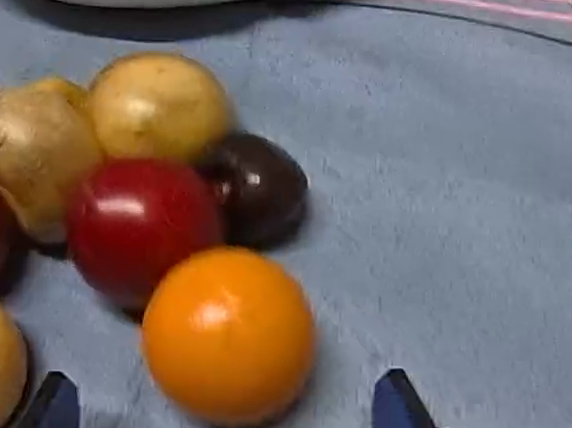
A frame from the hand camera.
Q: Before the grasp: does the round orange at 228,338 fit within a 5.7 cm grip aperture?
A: yes
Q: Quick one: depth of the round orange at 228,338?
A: 11.0 cm
